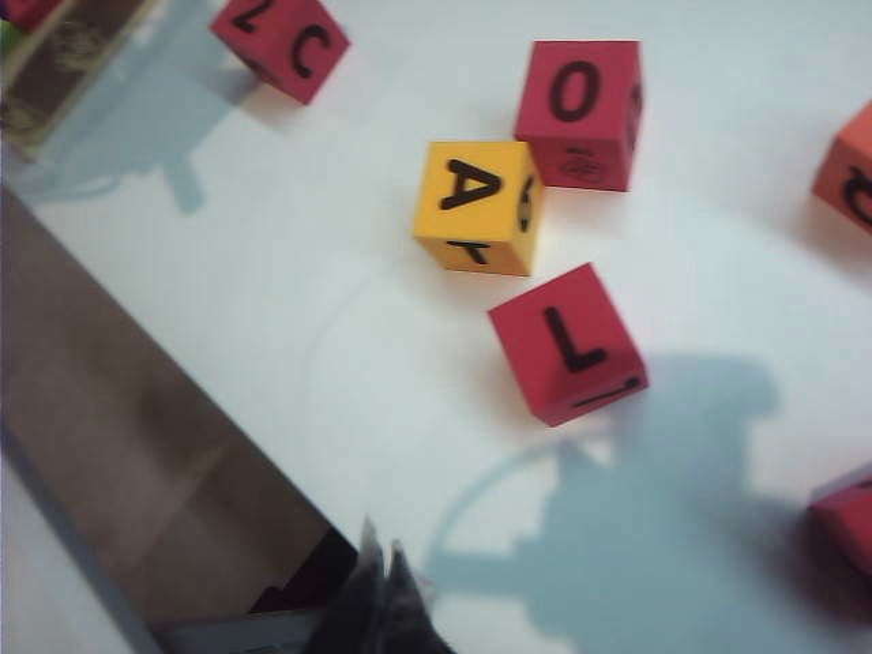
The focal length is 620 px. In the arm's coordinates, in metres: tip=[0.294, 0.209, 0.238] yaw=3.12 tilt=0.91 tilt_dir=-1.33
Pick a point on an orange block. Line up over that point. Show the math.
Orange block: at (842, 183)
Spot straight below the gripper: (572, 543)
Error right in the picture ~ 0.126 m
Error up in the picture ~ 0.149 m
Picture right, in the arm's axes = (cos(yaw), sin(yaw)) = (cos(3.12), sin(3.12)) = (-1.000, 0.022)
Picture up, in the arm's axes = (-sin(yaw), cos(yaw)) = (-0.022, -1.000)
Move = error right * picture right + error up * picture up = 0.126 * (-1.000, 0.022) + 0.149 * (-0.022, -1.000) = (-0.129, -0.146) m
New position = tip + move = (0.294, 0.209) + (-0.129, -0.146) = (0.165, 0.063) m
Length of the move = sqrt((-0.129)**2 + (-0.146)**2) = 0.195 m
Lined up before moving (within 0.02 m)? 0.195 >= 0.02, so no
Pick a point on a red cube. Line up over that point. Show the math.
Red cube: at (289, 41)
Spot straight below the gripper: (572, 543)
Error right in the picture ~ -0.146 m
Error up in the picture ~ 0.279 m
Picture right, in the arm's axes = (cos(yaw), sin(yaw)) = (cos(3.12), sin(3.12)) = (-1.000, 0.022)
Picture up, in the arm's axes = (-sin(yaw), cos(yaw)) = (-0.022, -1.000)
Move = error right * picture right + error up * picture up = -0.146 * (-1.000, 0.022) + 0.279 * (-0.022, -1.000) = (0.140, -0.282) m
New position = tip + move = (0.294, 0.209) + (0.140, -0.282) = (0.434, -0.073) m
Length of the move = sqrt(0.140**2 + (-0.282)**2) = 0.315 m
Lined up before moving (within 0.02 m)? 0.315 >= 0.02, so no
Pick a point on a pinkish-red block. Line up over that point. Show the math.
Pinkish-red block: at (579, 115)
Spot straight below the gripper: (572, 543)
Error right in the picture ~ 0.020 m
Error up in the picture ~ 0.185 m
Picture right, in the arm's axes = (cos(yaw), sin(yaw)) = (cos(3.12), sin(3.12)) = (-1.000, 0.022)
Picture up, in the arm's axes = (-sin(yaw), cos(yaw)) = (-0.022, -1.000)
Move = error right * picture right + error up * picture up = 0.020 * (-1.000, 0.022) + 0.185 * (-0.022, -1.000) = (-0.024, -0.185) m
New position = tip + move = (0.294, 0.209) + (-0.024, -0.185) = (0.270, 0.024) m
Length of the move = sqrt((-0.024)**2 + (-0.185)**2) = 0.187 m
Lined up before moving (within 0.02 m)? 0.187 >= 0.02, so no
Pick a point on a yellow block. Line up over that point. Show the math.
Yellow block: at (477, 221)
Spot straight below the gripper: (572, 543)
Error right in the picture ~ -0.029 m
Error up in the picture ~ 0.141 m
Picture right, in the arm's axes = (cos(yaw), sin(yaw)) = (cos(3.12), sin(3.12)) = (-1.000, 0.022)
Picture up, in the arm's axes = (-sin(yaw), cos(yaw)) = (-0.022, -1.000)
Move = error right * picture right + error up * picture up = -0.029 * (-1.000, 0.022) + 0.141 * (-0.022, -1.000) = (0.026, -0.142) m
New position = tip + move = (0.294, 0.209) + (0.026, -0.142) = (0.320, 0.067) m
Length of the move = sqrt(0.026**2 + (-0.142)**2) = 0.144 m
Lined up before moving (within 0.02 m)? 0.144 >= 0.02, so no
